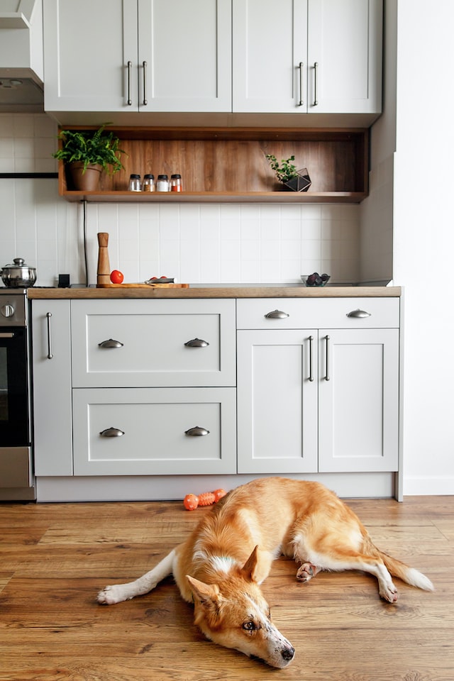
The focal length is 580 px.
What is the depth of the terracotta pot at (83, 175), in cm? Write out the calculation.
Endpoints: (69, 169), (102, 169)
Actual size ≈ 18.2 cm
Size in the image = 102 - 69 = 33 px
Distance from the camera = focal length · actual size / size in the image = 580 · 18.2 / 33 = 319.9 cm
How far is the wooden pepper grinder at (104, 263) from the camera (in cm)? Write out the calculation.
Endpoints: (103, 232), (103, 287)
Actual size ≈ 30.6 cm
Size in the image = 287 - 232 = 55 px
Distance from the camera = focal length · actual size / size in the image = 580 · 30.6 / 55 = 322.7 cm
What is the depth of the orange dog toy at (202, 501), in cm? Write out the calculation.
Endpoints: (183, 505), (226, 492)
Actual size ≈ 21.2 cm
Size in the image = √((226 - 183)² + (505 - 492)²) = 45 px
Distance from the camera = focal length · actual size / size in the image = 580 · 21.2 / 45 = 273.2 cm
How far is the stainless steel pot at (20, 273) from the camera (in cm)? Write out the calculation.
Endpoints: (0, 273), (36, 273)
Actual size ≈ 18.1 cm
Size in the image = 36 - 0 = 36 px
Distance from the camera = focal length · actual size / size in the image = 580 · 18.1 / 36 = 291.6 cm
